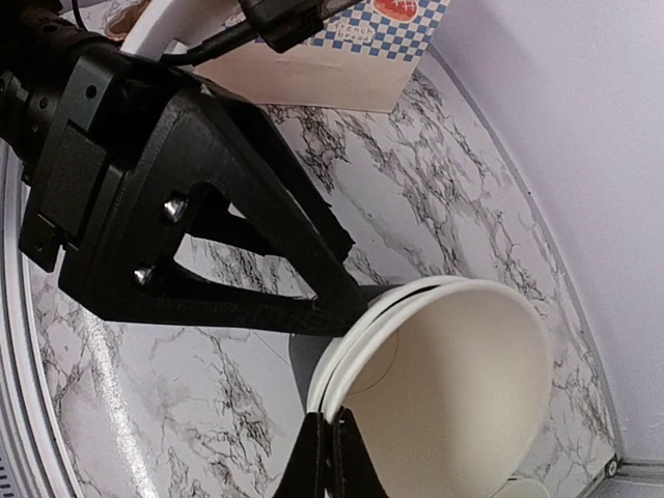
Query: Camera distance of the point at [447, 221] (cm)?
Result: 46
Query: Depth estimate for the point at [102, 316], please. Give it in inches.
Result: 3
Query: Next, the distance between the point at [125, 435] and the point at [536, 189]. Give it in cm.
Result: 68
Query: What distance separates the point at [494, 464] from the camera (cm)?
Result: 12
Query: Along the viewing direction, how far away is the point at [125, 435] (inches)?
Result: 11
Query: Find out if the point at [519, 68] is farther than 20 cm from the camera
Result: Yes
